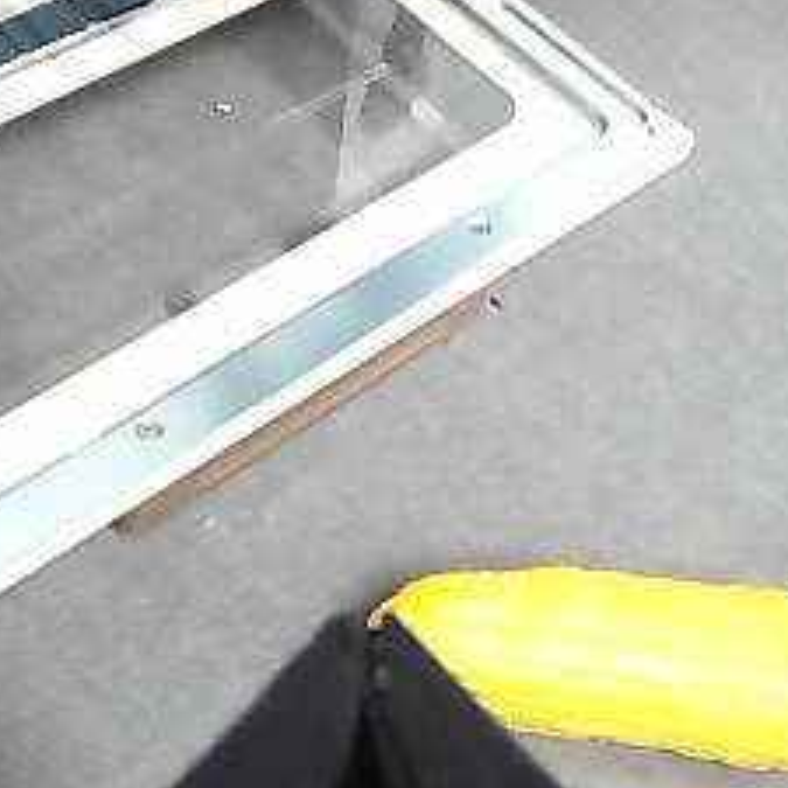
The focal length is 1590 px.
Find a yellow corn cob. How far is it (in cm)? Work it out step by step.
Location: (751, 677)
Edge pixels: (621, 739), (637, 575)
Size in pixels = sqrt((637 - 621)**2 + (739 - 575)**2) = 165 px
Physical size ~ 4.2 cm
Depth = focal length * physical size / size in pixels = 1590 * 4.2 / 165 = 40.5 cm
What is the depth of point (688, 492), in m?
0.48
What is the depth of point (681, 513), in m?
0.47
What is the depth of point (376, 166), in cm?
53.7
